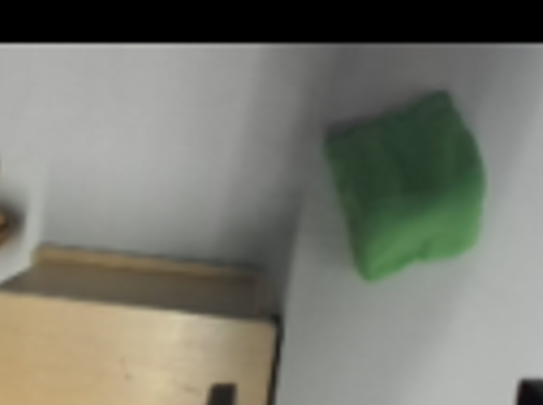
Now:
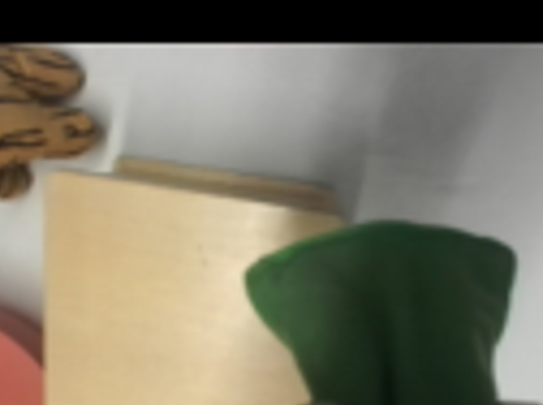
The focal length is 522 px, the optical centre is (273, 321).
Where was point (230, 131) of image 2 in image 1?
[156, 218]
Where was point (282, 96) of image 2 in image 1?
[207, 182]
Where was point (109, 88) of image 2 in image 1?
[24, 178]
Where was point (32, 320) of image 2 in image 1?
out of view
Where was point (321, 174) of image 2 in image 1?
[252, 257]
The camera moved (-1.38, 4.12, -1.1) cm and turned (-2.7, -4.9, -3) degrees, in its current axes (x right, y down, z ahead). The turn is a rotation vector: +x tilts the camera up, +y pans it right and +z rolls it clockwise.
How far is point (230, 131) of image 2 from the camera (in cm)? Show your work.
In image 1: (156, 218)
Lens distortion: small
Without the rotation = (156, 218) rotated by (2.7, 4.9, 3) degrees = (207, 189)
Disparity in y = 189 - 131 = 58 px
Pixels from centre = 189 - 321 = -132 px
Depth = (focal length * move down - pixels from centre * move ahead) / disparity = (522 * 4.12 - (-132) * (-1.1)) / 58 = (2150.64 - 145.2) / 58 = 2005.44 / 58 = 34.6 cm
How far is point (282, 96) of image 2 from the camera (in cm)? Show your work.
In image 1: (207, 182)
Lens distortion: small
Without the rotation = (207, 182) rotated by (2.7, 4.9, 3) degrees = (259, 154)
Disparity in y = 154 - 96 = 58 px
Pixels from centre = 154 - 321 = -167 px
Depth = (focal length * move down - pixels from centre * move ahead) / disparity = (522 * 4.12 - (-167) * (-1.1)) / 58 = (2150.64 - 183.7) / 58 = 1966.94 / 58 = 33.9 cm
